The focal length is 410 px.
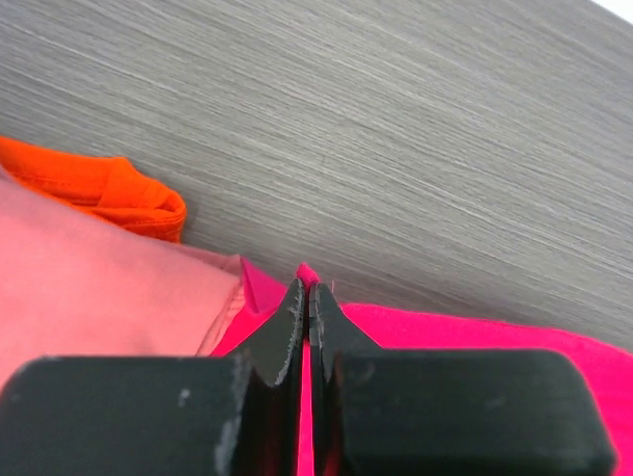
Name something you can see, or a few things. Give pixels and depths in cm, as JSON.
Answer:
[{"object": "salmon-pink cloth t-shirt", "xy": [80, 292], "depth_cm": 17.3}]

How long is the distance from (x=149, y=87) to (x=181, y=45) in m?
0.034

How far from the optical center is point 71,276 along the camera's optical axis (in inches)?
6.79

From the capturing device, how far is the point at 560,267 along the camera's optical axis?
11.95 inches

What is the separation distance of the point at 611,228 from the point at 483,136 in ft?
0.432

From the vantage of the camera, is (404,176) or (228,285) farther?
(404,176)

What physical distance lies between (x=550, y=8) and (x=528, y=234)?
0.187m

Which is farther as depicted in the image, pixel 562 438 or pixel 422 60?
pixel 422 60

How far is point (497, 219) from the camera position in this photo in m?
0.295

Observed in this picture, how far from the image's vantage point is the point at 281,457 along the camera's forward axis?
0.199ft

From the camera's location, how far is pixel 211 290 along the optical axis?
0.189 m

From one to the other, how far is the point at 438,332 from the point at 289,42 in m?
0.215

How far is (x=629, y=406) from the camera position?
29.9 centimetres

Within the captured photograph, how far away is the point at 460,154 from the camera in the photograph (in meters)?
0.293

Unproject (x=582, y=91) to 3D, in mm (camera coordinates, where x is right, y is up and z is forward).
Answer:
(215, 118, 325)

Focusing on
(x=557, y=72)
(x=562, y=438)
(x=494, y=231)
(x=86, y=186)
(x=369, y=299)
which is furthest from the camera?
(x=557, y=72)

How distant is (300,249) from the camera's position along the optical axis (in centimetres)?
25.9

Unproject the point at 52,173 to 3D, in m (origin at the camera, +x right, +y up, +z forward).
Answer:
(-0.147, 0.036, 0.226)
